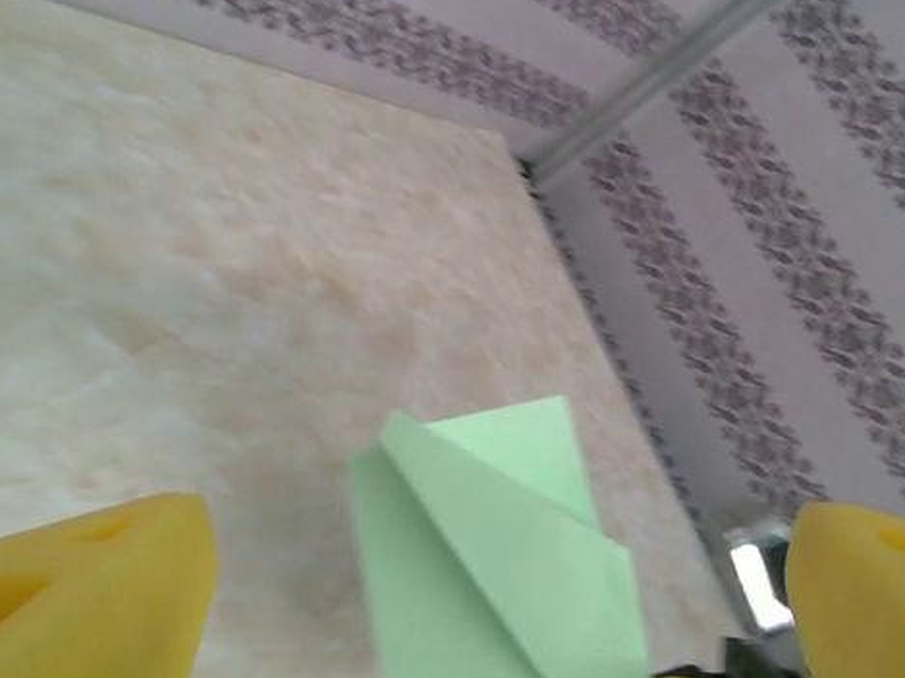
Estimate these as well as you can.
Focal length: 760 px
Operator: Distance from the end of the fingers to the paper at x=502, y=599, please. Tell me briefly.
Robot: My estimate: 180 mm.
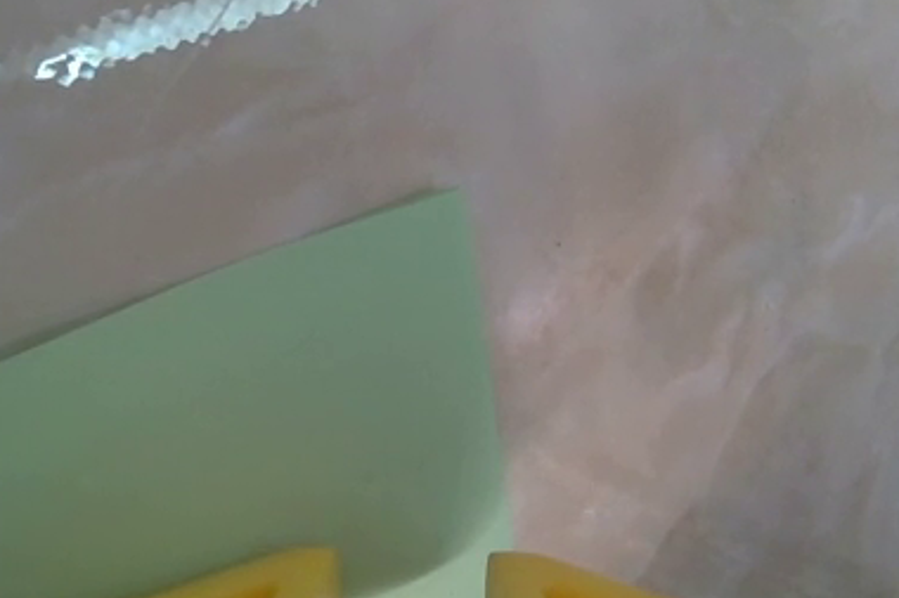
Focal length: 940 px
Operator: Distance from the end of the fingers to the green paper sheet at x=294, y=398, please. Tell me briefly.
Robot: My estimate: 24 mm.
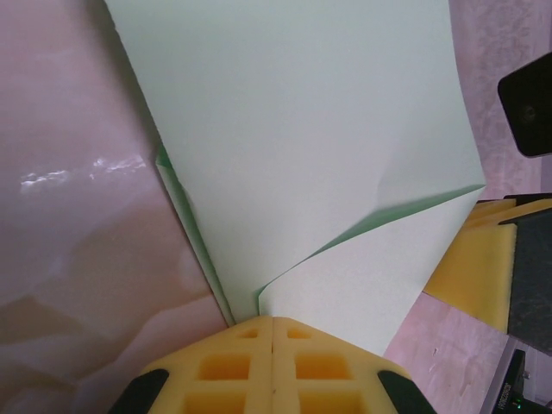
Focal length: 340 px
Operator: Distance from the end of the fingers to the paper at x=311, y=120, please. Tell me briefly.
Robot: My estimate: 60 mm.
